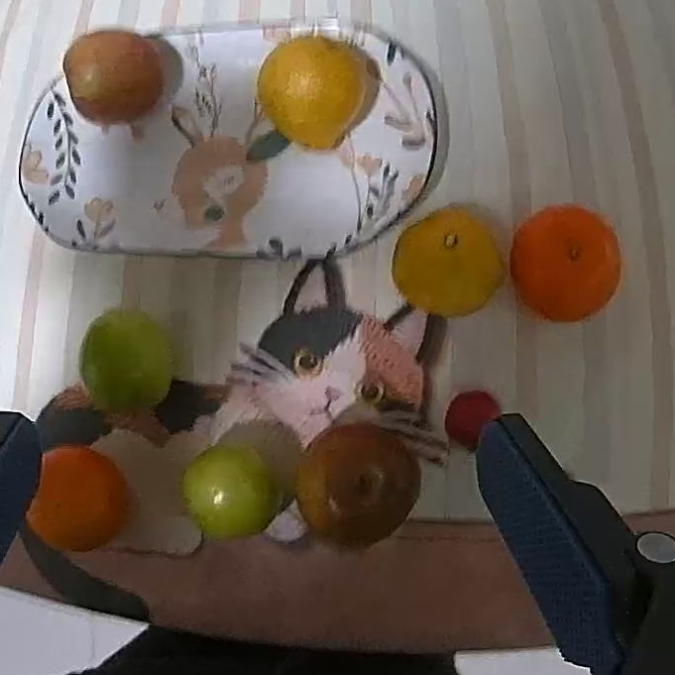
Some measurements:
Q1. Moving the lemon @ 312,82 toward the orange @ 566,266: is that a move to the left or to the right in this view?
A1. Right

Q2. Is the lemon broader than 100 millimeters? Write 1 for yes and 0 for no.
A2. 0

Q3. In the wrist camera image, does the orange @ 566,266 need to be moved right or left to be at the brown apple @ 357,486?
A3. Left

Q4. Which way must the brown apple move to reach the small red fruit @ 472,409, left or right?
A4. Right

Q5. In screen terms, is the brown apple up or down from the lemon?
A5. Down

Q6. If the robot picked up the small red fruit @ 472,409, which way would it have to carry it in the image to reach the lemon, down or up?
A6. Up

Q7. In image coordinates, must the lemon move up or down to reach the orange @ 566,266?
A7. Down

